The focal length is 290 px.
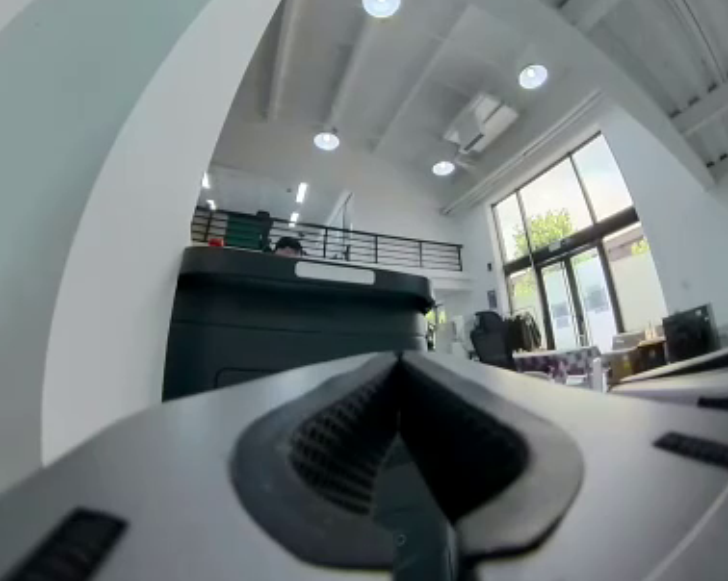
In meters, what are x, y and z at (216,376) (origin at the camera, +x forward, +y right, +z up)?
(0.396, -0.202, -0.125)

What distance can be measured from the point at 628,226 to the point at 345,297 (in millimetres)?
5185

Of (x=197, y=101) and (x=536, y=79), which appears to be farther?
(x=536, y=79)

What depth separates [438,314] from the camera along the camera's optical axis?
6.717 meters

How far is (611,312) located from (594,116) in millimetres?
3348

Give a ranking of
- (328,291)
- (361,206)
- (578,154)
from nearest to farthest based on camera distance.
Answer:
(328,291)
(578,154)
(361,206)

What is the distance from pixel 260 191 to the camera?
539.1 centimetres

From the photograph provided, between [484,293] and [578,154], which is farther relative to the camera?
[484,293]

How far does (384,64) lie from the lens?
363.5 cm

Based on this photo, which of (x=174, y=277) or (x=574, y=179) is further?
(x=574, y=179)

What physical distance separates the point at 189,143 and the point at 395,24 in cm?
441.3

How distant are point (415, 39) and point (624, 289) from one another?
5.137m

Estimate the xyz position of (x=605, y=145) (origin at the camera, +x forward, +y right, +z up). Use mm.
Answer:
(3521, 4126, 2248)

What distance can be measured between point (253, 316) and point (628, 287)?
17.498 feet

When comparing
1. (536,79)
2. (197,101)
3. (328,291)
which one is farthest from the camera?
(536,79)

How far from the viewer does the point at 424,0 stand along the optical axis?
2.506 metres

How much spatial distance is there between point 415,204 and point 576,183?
135.30 inches

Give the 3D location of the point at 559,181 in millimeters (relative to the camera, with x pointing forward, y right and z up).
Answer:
(4494, 3710, 1900)

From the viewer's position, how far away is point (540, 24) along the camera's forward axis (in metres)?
0.862

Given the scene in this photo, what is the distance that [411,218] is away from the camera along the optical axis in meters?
6.280

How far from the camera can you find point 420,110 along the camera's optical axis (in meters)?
4.498

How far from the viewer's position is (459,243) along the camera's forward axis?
6737mm

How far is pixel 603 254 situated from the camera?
3.925 meters
